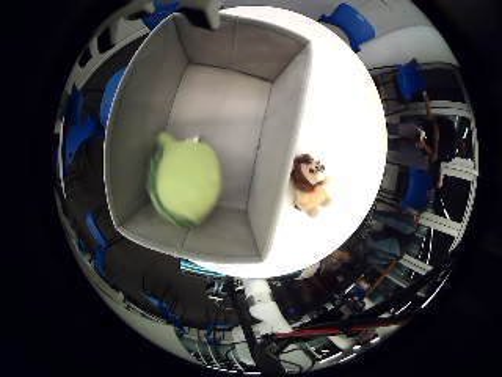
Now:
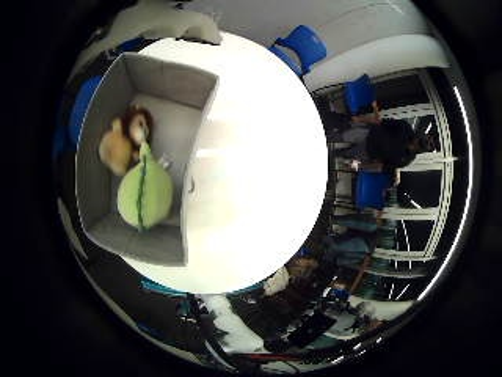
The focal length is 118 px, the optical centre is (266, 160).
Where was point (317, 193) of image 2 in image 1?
[375, 185]
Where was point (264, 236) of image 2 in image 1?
[322, 224]
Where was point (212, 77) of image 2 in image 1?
[301, 41]
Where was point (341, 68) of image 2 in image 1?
[388, 50]
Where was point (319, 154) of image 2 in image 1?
[381, 142]
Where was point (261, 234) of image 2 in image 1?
[319, 222]
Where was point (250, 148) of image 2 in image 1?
[321, 129]
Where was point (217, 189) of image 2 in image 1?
hidden
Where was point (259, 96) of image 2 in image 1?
[327, 72]
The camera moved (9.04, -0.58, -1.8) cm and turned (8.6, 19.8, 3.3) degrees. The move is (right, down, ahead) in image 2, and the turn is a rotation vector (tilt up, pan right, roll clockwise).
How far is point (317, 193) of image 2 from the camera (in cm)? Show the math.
Same point in image 1: (375, 185)
Lens distortion: too large to triangulate
Depth by eye ~ 59.3 cm
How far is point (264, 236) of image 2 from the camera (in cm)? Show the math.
Same point in image 1: (322, 224)
Lens distortion: too large to triangulate
Depth by eye ~ 39.0 cm
